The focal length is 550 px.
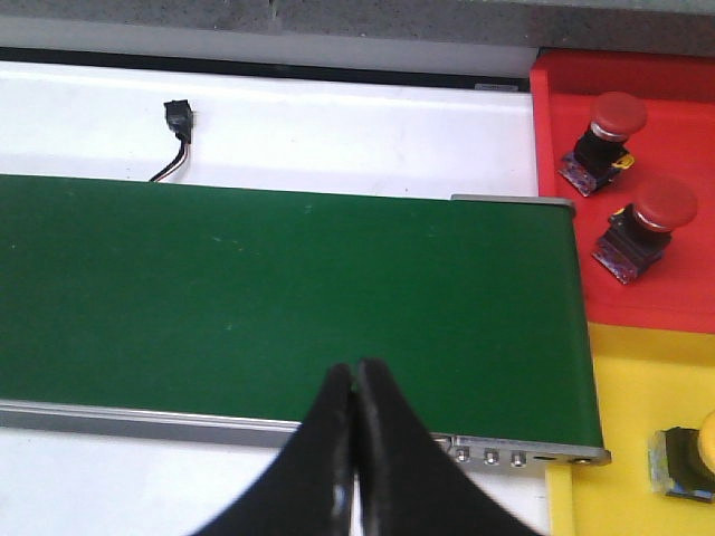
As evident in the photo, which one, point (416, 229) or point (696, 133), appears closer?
point (416, 229)

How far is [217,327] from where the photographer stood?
313 millimetres

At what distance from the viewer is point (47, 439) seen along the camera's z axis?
35.0 centimetres

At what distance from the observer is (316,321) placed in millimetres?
315

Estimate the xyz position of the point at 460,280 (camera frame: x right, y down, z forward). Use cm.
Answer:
(6.4, 1.5, 32.7)

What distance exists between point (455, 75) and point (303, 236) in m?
0.253

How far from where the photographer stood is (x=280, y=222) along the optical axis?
1.141 ft

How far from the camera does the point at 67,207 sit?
0.354 metres

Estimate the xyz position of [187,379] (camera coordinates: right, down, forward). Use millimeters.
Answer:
(-90, 67, 298)

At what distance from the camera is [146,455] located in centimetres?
34.4

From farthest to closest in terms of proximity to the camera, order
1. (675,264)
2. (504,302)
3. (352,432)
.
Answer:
(675,264) → (504,302) → (352,432)

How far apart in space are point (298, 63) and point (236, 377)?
0.318m

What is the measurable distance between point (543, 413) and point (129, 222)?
0.880 feet

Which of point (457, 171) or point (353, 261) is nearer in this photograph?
point (353, 261)

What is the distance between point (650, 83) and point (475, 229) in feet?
0.852

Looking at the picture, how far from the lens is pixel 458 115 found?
0.484m

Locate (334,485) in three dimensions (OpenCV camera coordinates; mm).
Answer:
(-2, 29, 71)

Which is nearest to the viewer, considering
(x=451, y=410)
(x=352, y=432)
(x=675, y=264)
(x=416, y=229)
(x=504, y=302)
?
(x=352, y=432)

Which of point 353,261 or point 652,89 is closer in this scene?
point 353,261

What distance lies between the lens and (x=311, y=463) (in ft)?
0.248

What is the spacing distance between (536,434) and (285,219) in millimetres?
190

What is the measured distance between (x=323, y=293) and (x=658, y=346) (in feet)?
0.734

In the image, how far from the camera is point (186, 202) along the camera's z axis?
0.356m
